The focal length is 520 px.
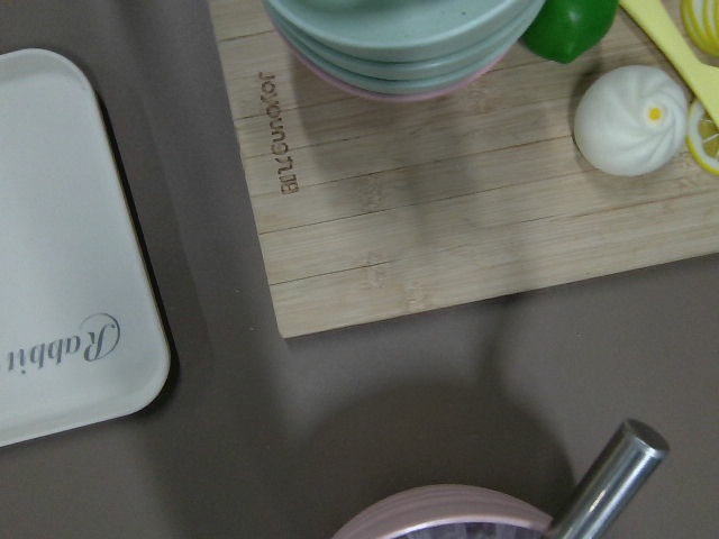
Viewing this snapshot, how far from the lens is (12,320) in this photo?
1.061ft

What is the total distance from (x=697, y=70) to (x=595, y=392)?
0.665ft

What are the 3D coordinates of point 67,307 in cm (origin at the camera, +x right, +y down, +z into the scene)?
(-18.3, 2.5, 32.4)

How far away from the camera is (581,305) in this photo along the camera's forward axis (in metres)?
0.332

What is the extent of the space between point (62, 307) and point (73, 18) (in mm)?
175

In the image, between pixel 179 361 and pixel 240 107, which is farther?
pixel 179 361

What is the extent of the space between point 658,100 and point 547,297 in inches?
5.02

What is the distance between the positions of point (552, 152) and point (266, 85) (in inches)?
6.76

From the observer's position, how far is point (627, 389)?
337mm

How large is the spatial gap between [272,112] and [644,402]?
298 mm

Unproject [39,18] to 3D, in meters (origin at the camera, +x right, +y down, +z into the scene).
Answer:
(-0.192, -0.150, 0.310)

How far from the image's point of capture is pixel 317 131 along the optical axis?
30.3 centimetres

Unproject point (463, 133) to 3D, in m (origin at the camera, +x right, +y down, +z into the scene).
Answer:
(0.060, -0.079, 0.305)

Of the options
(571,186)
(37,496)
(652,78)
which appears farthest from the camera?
(37,496)

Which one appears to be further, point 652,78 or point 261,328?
point 261,328

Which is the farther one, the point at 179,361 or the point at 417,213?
the point at 179,361

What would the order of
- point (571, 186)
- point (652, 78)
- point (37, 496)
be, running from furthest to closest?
point (37, 496)
point (571, 186)
point (652, 78)

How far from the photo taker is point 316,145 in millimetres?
303

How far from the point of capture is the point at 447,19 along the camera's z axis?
0.777 ft

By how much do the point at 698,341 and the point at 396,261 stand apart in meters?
0.206

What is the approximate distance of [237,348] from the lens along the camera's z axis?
32.8 centimetres

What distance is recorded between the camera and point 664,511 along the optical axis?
0.345 metres

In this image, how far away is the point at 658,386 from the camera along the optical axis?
33.8 centimetres
